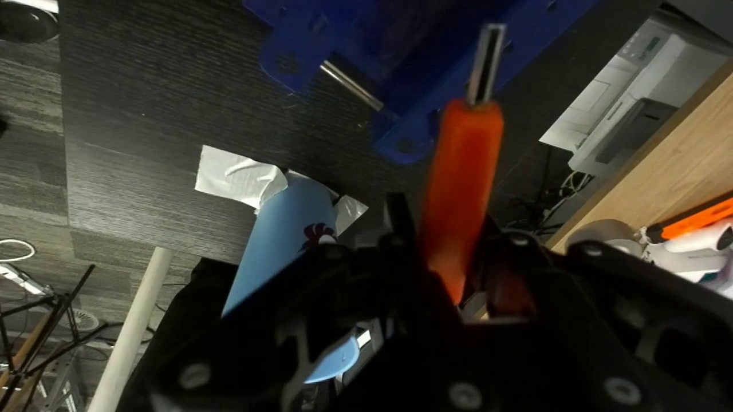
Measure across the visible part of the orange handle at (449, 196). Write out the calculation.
Physical size ≈ 1.9 cm
Edge pixels: (427, 192), (487, 205)
Apparent size = √((487 − 427)² + (205 − 192)²) = 61 px
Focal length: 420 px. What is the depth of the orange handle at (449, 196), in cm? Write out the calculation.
Depth = focal length × physical size ÷ apparent size = 420 × 1.9 ÷ 61 = 13.1 cm
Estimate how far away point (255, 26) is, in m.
0.279
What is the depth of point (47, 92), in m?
1.383
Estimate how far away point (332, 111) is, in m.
0.325
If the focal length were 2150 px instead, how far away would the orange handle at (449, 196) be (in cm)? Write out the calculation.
Depth = focal length × physical size ÷ apparent size = 2150 × 1.9 ÷ 61 = 67.0 cm
